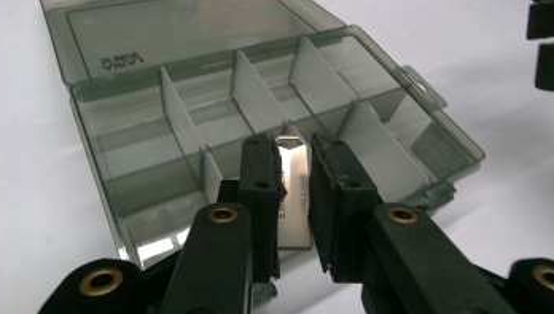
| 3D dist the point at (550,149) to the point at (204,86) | 275 millimetres |
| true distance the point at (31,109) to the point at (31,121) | 10 millimetres |
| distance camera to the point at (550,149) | 281 millimetres |
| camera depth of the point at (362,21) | 339 millimetres |
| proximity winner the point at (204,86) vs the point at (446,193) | the point at (446,193) |
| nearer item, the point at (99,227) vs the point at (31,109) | the point at (99,227) |
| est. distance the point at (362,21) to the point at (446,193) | 213 millimetres |
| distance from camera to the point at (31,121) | 208 millimetres |
